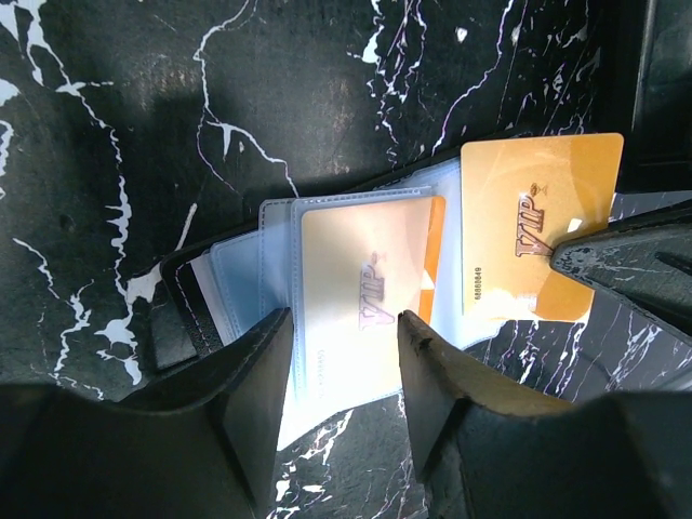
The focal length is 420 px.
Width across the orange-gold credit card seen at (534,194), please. Around 2.1 inches.
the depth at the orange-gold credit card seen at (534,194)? Around 6.3 inches.
